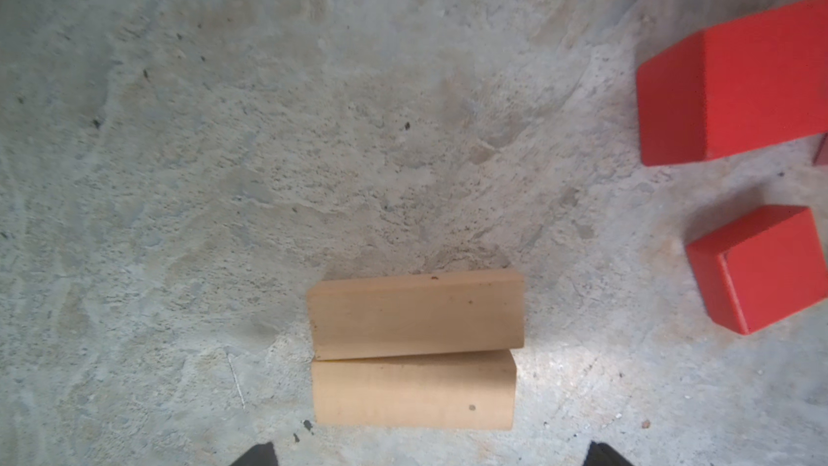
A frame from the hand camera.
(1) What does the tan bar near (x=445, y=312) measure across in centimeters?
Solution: 2.6 centimetres.
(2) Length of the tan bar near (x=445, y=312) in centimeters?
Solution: 7.3 centimetres.
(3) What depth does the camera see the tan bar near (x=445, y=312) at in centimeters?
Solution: 11.2 centimetres.
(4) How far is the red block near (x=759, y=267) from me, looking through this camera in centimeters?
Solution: 10.5 centimetres.
